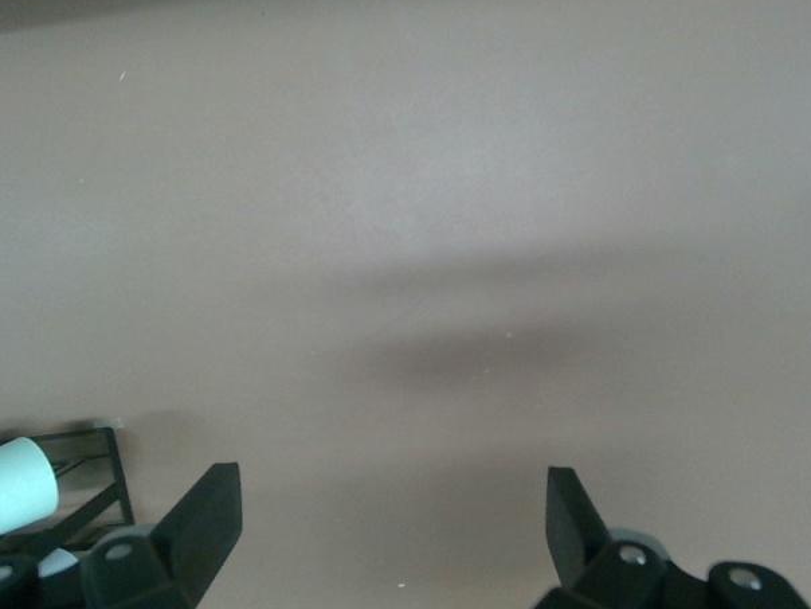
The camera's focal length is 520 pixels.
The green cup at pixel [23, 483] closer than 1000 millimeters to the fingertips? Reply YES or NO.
YES.
